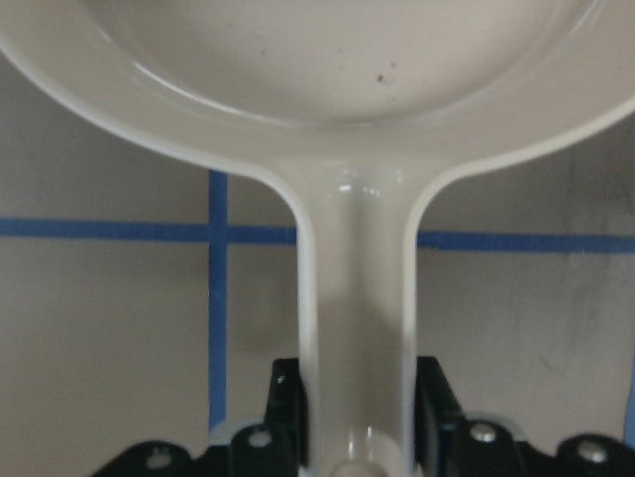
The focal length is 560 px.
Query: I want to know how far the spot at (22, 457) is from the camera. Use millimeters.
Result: 289 mm
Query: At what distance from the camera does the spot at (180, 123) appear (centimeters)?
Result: 17.4 cm
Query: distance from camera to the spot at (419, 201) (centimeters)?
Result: 15.2 cm
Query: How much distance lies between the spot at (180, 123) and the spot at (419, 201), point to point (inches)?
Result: 3.0 in
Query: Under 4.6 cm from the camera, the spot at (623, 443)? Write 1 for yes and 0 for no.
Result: 0
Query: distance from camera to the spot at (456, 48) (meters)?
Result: 0.201 m
